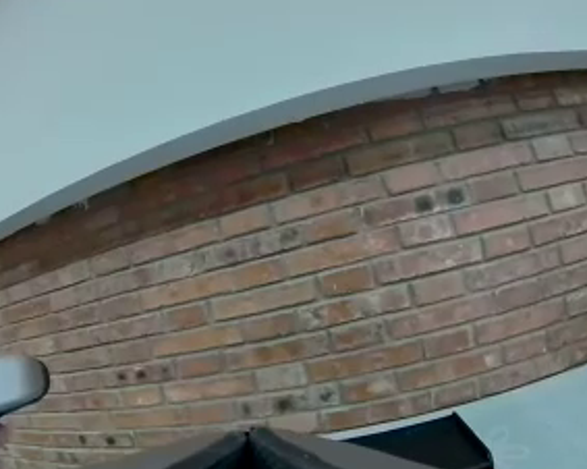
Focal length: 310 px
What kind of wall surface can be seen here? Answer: Weathered, reddish brick pattern
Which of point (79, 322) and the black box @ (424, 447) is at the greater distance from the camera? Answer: point (79, 322)
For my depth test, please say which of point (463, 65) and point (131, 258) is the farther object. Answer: point (131, 258)
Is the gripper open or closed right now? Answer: Its tips seem to meet at the bottom edge of the photo, so it looks closed.
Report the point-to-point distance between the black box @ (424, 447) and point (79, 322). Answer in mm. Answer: 815
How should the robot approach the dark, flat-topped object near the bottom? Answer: Slowly, gripping it gently by an edge
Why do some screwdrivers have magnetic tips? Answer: A magnetic tip holds a steel screw in place so it doesn't fall off while you position it.
